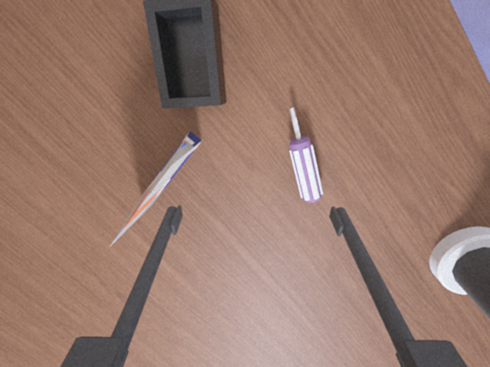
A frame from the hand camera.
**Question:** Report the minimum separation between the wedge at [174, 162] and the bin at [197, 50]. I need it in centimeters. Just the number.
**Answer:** 3

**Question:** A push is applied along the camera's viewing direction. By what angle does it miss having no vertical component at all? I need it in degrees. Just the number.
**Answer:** 67

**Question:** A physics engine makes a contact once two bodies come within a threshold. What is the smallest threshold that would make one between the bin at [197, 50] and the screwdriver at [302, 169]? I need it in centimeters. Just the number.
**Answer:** 7

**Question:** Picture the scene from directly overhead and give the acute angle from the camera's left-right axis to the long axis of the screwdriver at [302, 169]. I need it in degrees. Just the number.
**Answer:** 73

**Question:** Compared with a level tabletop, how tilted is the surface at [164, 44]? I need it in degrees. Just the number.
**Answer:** 90

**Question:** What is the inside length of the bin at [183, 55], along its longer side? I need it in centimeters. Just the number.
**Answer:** 7

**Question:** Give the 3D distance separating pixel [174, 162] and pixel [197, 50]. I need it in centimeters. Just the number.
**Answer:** 12

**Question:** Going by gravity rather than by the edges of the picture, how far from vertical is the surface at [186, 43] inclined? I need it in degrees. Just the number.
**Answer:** 90

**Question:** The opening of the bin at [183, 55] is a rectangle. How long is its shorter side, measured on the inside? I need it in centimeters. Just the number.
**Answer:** 4

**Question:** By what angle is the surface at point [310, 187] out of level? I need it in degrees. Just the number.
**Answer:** 7

